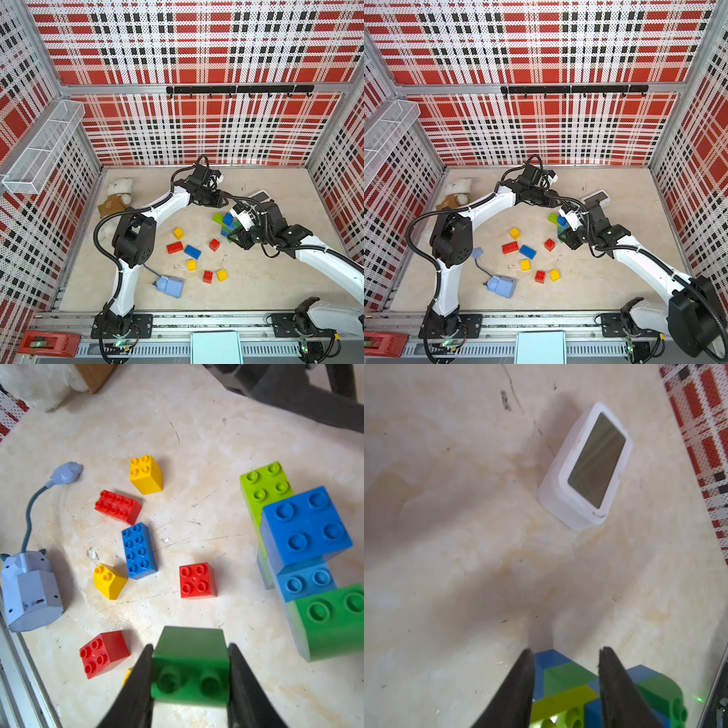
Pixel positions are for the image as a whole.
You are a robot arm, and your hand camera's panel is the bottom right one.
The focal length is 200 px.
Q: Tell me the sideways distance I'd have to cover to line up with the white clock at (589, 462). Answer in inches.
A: Right 1.1 in
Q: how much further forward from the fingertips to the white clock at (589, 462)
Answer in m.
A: Approximately 0.176 m
